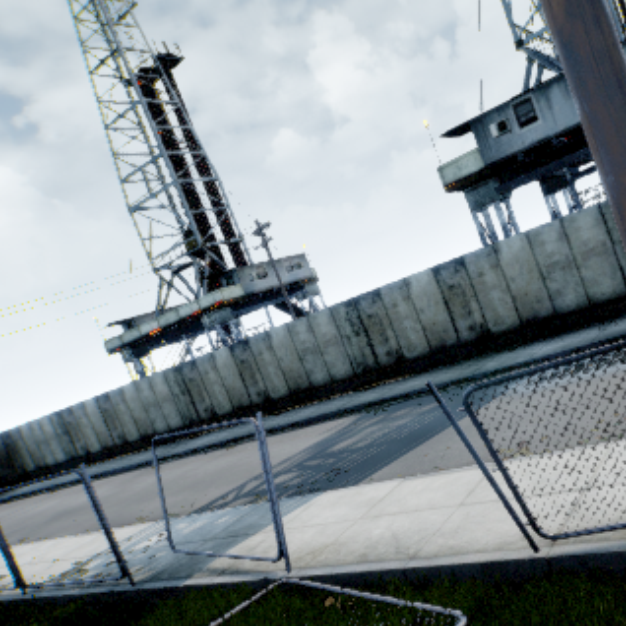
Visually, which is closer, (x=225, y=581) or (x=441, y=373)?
(x=225, y=581)

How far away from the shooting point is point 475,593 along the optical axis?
20.1ft

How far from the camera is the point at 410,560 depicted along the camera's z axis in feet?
24.3

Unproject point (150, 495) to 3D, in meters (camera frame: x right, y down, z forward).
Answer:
(-4.88, 5.75, 21.01)

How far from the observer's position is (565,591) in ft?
16.9

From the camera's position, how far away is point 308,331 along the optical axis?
25698 mm

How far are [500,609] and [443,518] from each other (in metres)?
2.54

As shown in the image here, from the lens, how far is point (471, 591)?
20.1ft

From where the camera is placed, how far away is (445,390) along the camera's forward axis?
18.3 metres

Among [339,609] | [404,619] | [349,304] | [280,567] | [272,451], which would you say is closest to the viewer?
[404,619]

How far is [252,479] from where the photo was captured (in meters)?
17.0

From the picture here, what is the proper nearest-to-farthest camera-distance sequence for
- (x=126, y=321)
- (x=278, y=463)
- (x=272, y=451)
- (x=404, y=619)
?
(x=404, y=619) < (x=278, y=463) < (x=272, y=451) < (x=126, y=321)

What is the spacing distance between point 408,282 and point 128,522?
11.4 m

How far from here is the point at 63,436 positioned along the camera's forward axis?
128 feet

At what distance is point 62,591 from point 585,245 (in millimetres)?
15568

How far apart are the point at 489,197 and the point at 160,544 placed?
17.8 m

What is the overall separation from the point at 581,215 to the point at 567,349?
4.48 metres

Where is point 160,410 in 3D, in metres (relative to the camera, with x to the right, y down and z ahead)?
(-7.15, 4.85, 32.90)

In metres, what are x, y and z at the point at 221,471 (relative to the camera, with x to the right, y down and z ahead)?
(-2.63, 4.88, 20.08)

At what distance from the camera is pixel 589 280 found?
18046mm

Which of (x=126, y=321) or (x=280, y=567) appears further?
(x=126, y=321)

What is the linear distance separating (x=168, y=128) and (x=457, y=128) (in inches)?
1335

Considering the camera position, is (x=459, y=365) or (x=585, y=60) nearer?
(x=585, y=60)
